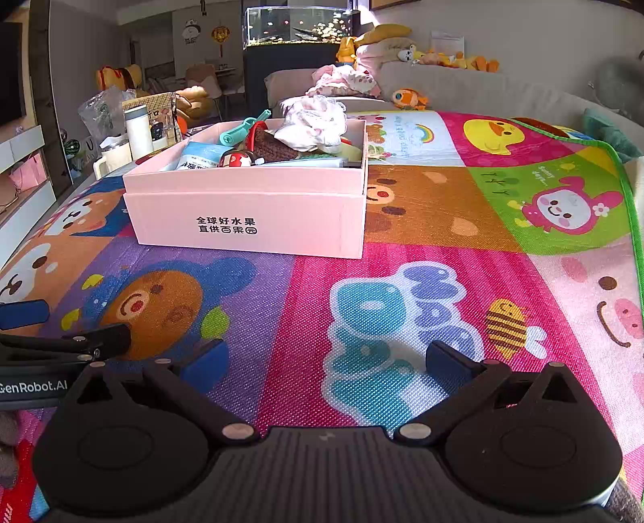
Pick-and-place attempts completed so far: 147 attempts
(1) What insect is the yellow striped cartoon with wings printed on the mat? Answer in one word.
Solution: Bee
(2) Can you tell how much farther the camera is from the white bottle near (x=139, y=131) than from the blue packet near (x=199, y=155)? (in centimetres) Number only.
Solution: 37.7
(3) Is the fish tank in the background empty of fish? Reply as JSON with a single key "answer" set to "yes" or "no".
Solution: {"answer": "no"}
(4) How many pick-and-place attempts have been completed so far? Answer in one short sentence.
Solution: So far, 147 attempts have been completed.
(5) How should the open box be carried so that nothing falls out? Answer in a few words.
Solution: Keep it upright and level.
